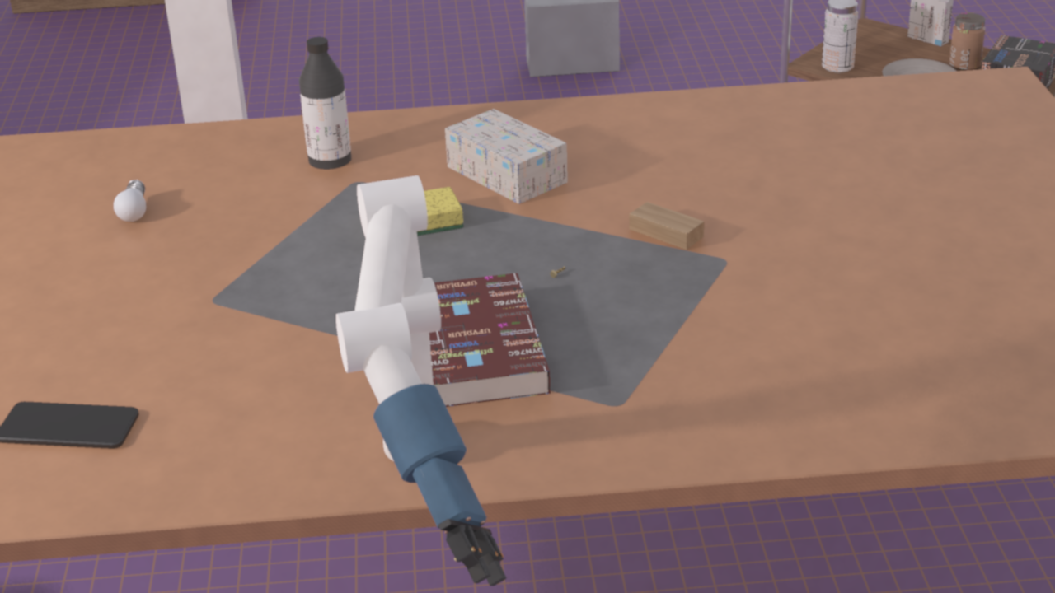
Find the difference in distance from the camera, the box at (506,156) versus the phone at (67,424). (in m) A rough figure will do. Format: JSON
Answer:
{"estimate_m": 0.4}
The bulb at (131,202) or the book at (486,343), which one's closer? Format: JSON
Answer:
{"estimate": "book"}
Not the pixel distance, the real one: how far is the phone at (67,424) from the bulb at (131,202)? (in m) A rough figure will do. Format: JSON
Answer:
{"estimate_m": 0.5}
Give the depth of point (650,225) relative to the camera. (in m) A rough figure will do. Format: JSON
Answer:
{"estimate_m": 2.1}
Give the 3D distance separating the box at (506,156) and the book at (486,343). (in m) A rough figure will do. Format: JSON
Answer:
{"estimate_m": 0.4}
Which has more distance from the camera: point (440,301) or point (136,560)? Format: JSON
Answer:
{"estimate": "point (136,560)"}
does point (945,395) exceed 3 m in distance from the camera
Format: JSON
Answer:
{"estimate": false}
